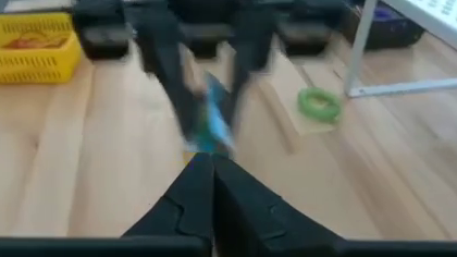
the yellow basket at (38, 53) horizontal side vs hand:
left
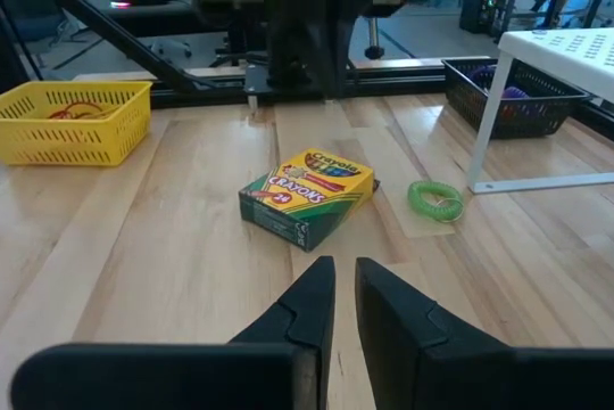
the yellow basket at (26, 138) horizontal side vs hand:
left
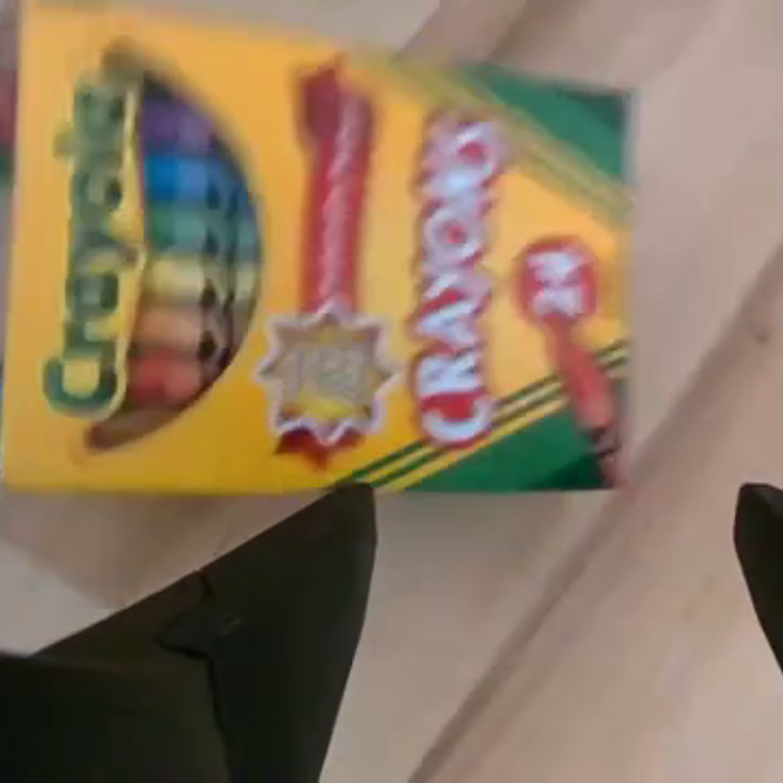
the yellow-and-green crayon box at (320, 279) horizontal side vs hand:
left
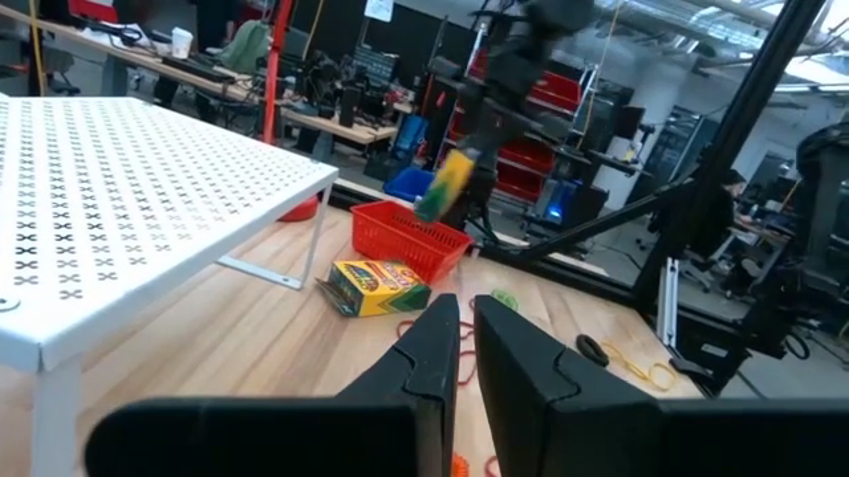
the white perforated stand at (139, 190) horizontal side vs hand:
left
